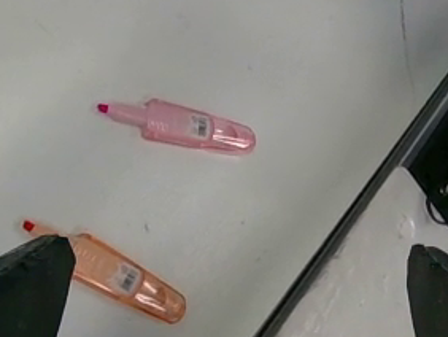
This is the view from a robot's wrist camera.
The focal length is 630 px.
### Give your best guess for how wide the pink highlighter at (167, 123) is. Tell me briefly.
About 2.6 cm.

### Along the viewing direction, how far away is the orange highlighter at (104, 267)? Tell me briefly.
Its depth is about 37.0 cm.

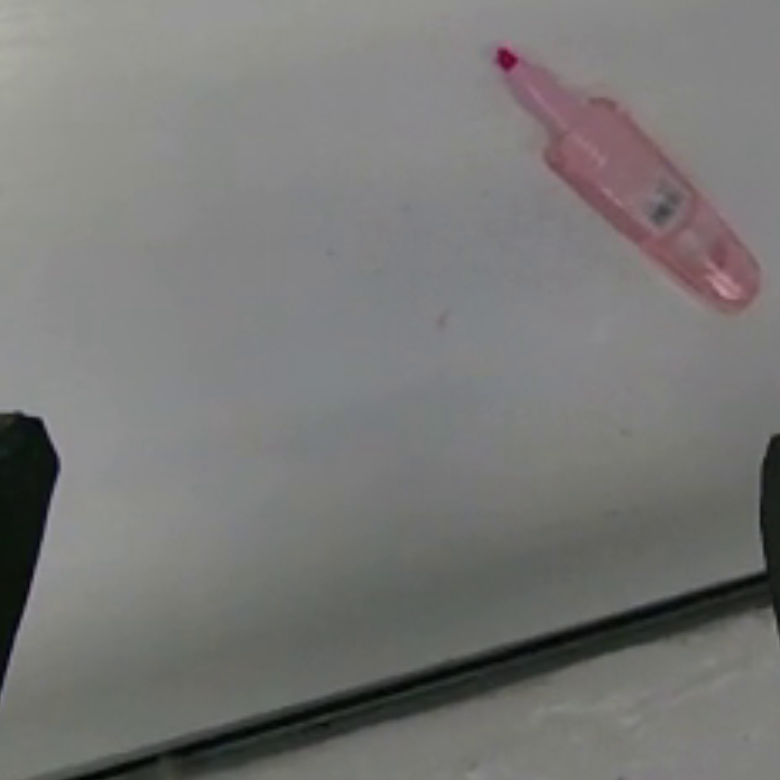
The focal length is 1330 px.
### Along the viewing direction, how far away is the pink highlighter? Tell me briefly.
Its depth is about 39.9 cm.

